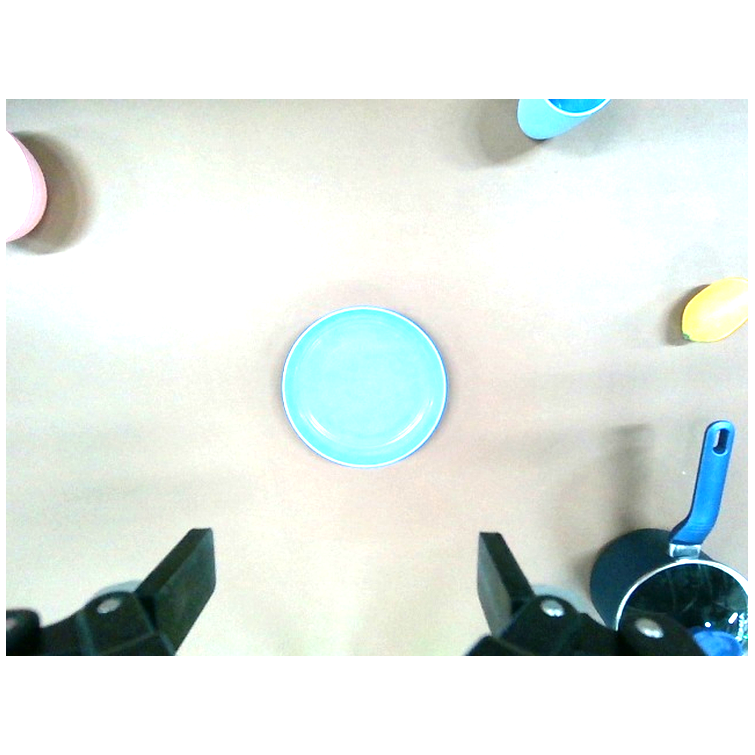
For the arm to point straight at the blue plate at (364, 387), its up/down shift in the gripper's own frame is 0.004 m up.
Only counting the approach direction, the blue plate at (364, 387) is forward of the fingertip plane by 0.397 m.
